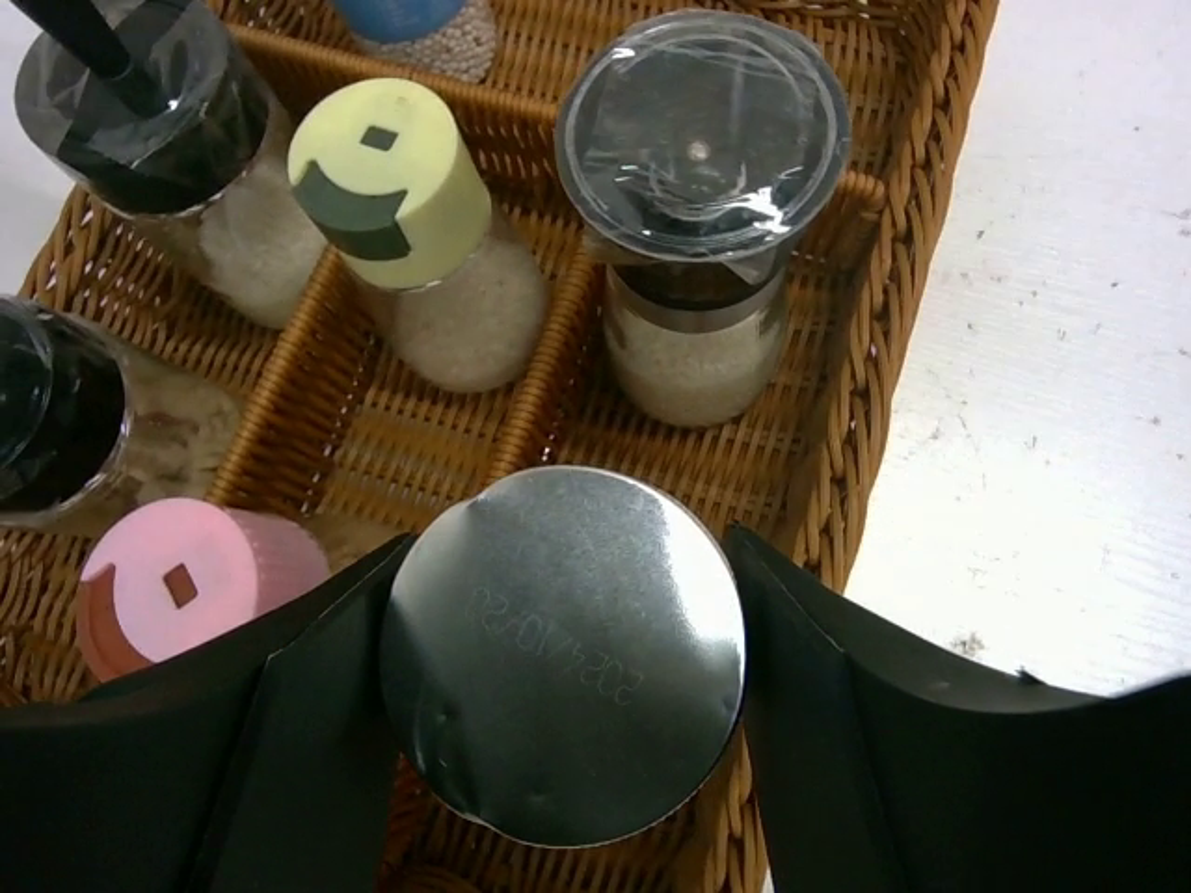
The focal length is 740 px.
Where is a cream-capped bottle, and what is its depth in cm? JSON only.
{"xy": [382, 168], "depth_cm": 18.8}
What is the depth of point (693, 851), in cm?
21.2
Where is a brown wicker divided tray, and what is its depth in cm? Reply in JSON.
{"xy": [348, 445], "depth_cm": 28.5}
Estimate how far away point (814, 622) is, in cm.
9.3
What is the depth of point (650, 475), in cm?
26.9
